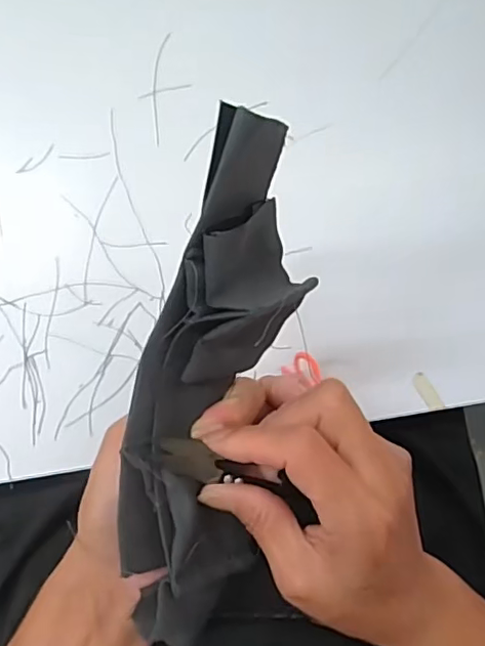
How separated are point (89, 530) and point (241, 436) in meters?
0.079

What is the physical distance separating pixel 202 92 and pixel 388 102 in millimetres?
115

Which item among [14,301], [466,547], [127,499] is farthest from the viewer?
[466,547]

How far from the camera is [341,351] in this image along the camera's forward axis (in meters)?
0.369

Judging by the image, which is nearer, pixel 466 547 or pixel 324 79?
pixel 324 79

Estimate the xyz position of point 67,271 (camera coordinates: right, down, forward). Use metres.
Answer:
(-0.103, -0.029, 0.352)

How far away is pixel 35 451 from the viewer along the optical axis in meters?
0.349

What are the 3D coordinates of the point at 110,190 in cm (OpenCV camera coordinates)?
(-7.8, -7.7, 35.5)

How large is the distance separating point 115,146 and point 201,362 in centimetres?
18.5

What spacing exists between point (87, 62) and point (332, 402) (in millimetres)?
262

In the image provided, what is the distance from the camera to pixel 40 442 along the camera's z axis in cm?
34.9

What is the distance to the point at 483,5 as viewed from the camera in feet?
1.257

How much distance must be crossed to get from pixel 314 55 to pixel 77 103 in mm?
146

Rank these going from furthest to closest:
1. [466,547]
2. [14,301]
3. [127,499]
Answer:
[466,547] > [14,301] > [127,499]

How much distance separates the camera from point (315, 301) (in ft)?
1.210

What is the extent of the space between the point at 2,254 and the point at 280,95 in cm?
19.2

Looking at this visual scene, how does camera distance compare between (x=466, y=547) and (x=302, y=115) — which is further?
(x=466, y=547)

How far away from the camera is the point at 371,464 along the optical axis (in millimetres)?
219

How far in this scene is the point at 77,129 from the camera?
1.164 feet

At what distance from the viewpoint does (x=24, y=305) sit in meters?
0.350

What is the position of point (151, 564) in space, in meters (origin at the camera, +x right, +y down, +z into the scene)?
(-0.036, 0.097, 0.231)

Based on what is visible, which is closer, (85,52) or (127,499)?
(127,499)

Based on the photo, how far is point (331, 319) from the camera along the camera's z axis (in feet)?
1.211
